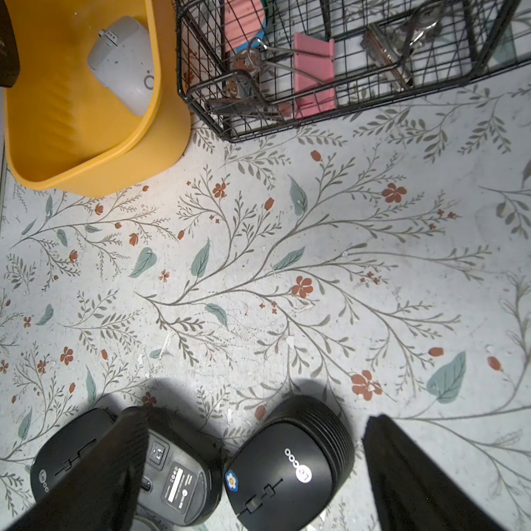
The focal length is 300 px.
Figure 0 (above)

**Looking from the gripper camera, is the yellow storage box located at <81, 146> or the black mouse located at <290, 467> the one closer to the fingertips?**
black mouse

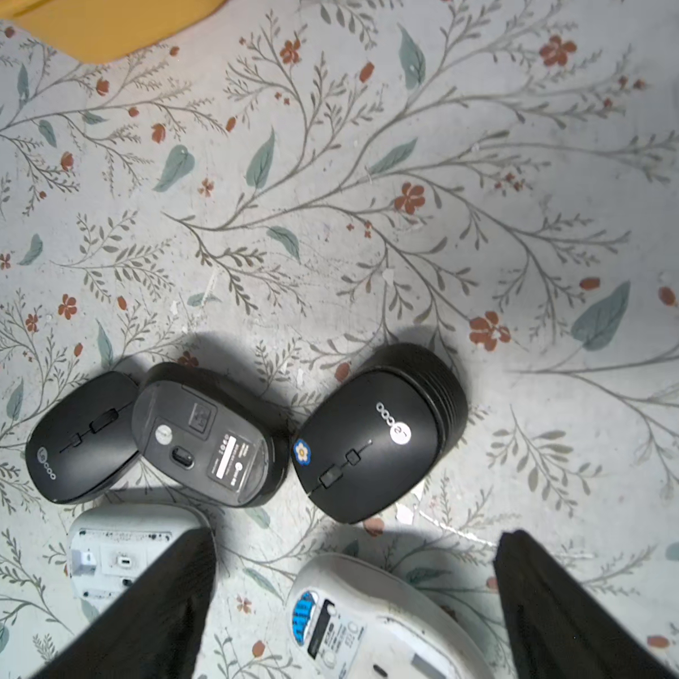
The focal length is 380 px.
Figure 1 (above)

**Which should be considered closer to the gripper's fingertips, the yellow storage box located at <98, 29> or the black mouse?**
black mouse

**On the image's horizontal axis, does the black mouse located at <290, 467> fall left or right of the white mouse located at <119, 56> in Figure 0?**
right

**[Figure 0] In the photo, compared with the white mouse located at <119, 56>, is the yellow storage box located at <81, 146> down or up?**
down

